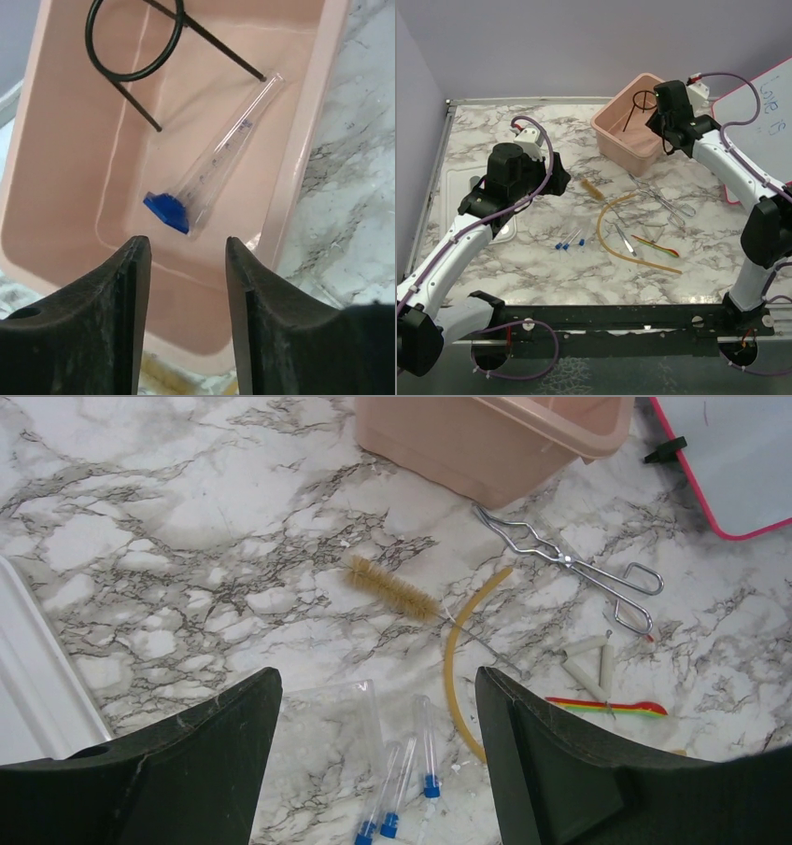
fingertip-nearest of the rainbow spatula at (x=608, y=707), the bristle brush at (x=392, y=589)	the bristle brush
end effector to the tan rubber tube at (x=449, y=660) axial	132 mm
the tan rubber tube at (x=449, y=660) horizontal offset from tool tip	right 54 mm
